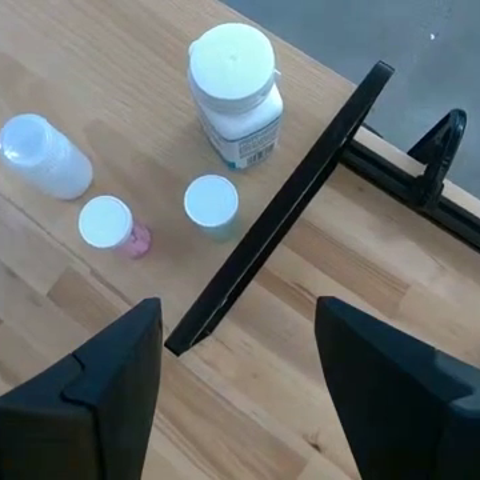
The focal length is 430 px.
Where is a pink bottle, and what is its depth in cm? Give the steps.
Pixel: (111, 231)
Opposite edges: (97, 247), (131, 213)
Size in the image = √((131 − 97)² + (247 − 213)²) = 48 px
Real size ≈ 2.4 cm
Depth = focal length × real size / size in the image = 430 × 2.4 / 48 = 21.5 cm
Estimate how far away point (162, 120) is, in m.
0.285
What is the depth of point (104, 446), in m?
0.063
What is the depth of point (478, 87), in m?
1.308
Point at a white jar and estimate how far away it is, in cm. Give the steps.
Pixel: (232, 59)
Opposite edges: (196, 102), (276, 89)
Size in the image = √((276 − 196)² + (102 − 89)²) = 81 px
Real size ≈ 3.9 cm
Depth = focal length × real size / size in the image = 430 × 3.9 / 81 = 20.7 cm
